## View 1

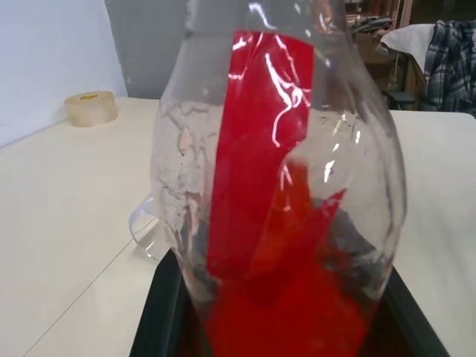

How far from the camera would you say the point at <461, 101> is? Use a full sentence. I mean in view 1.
In camera coordinates, the point at <461, 101> has a depth of 104.0 cm.
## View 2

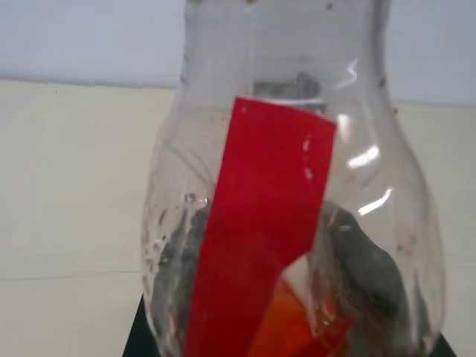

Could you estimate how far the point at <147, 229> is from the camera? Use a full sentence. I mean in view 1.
The z-distance from the camera to the point at <147, 229> is 32.0 cm.
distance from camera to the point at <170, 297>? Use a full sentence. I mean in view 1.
The point at <170, 297> has a depth from the camera of 6.3 cm.
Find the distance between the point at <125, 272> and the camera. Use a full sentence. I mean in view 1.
The distance between the camera and the point at <125, 272> comes out to 27.9 cm.
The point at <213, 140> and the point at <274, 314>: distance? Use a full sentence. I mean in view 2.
The vector from the point at <213, 140> to the point at <274, 314> has a length of 12.9 cm.
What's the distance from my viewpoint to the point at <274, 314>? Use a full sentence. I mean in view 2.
The depth of the point at <274, 314> is 10.1 cm.
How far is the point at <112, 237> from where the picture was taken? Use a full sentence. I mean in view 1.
From the lens, the point at <112, 237> is about 32.1 cm away.
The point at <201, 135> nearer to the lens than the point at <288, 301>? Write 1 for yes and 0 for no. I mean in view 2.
0
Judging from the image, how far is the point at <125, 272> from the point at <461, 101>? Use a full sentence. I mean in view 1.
Measured in 3D, the distance from the point at <125, 272> to the point at <461, 101> is 123.9 cm.
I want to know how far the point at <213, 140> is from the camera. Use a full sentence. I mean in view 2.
Looking through the camera, the point at <213, 140> is about 20.3 cm away.
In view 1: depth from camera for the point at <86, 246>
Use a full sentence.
Along the camera's viewing axis, the point at <86, 246> is 31.3 cm out.
